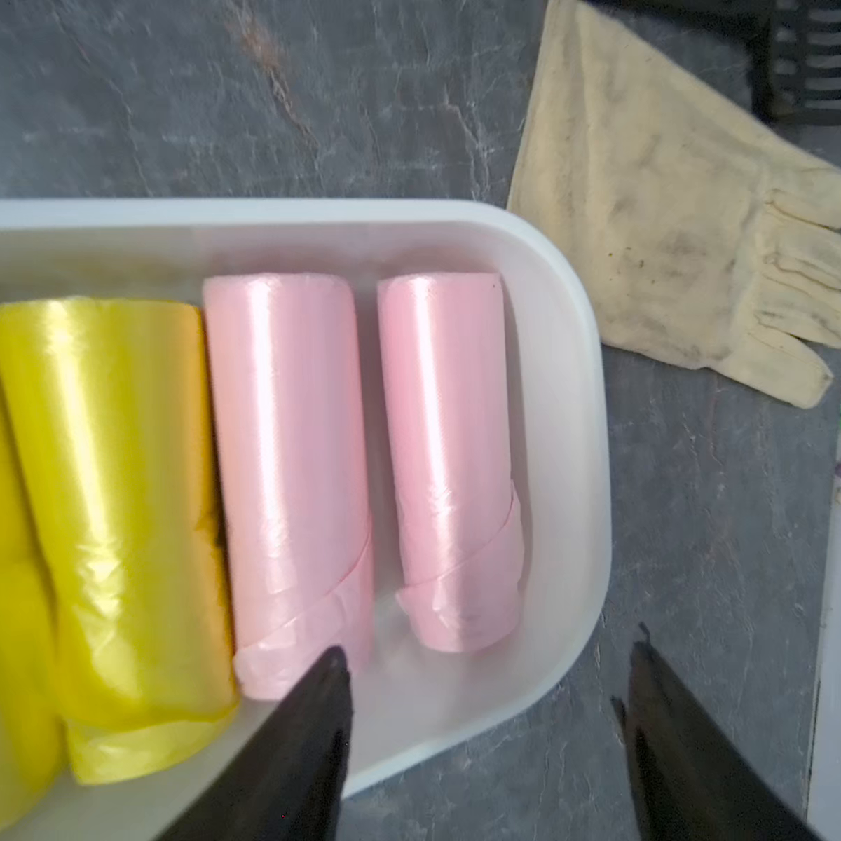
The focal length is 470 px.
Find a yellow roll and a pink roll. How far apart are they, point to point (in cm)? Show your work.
Yellow roll: pixel (100, 363), depth ≈ 12.1 cm
Pink roll: pixel (278, 319), depth ≈ 13.7 cm
Gap in the image plane ≈ 4.1 cm
Depth gap = 13.7 − 12.1 = 1.6 cm
Distance = √(gap in the image plane² + depth gap²) = √(4.1² + 1.6²) = 4.4 cm
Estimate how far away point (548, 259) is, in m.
0.153
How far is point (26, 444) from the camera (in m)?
0.122
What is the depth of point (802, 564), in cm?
32.9
